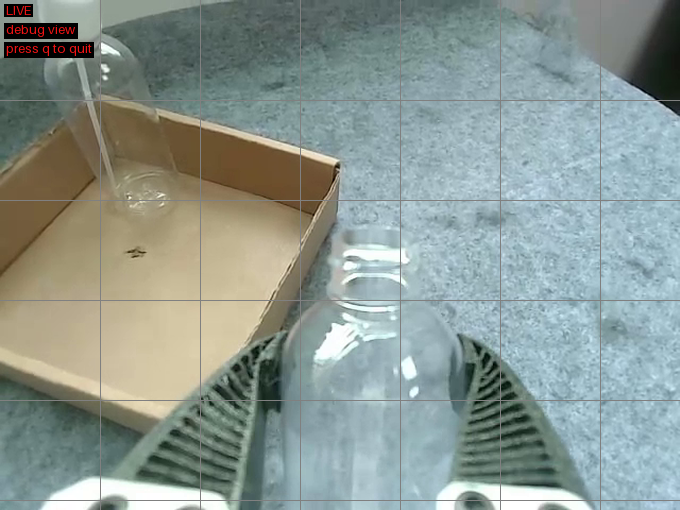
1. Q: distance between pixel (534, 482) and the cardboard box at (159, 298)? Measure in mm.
212 mm
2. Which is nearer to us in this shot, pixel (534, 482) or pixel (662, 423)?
pixel (534, 482)
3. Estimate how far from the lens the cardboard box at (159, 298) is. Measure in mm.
246 mm
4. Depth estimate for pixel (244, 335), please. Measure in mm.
236 mm
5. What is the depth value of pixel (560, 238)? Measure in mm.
285 mm
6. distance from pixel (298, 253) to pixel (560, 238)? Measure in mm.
161 mm
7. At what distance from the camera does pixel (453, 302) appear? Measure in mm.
255 mm
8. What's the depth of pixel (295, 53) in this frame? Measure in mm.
390 mm
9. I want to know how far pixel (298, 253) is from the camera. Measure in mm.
226 mm
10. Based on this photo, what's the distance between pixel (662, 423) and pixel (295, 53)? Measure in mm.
350 mm
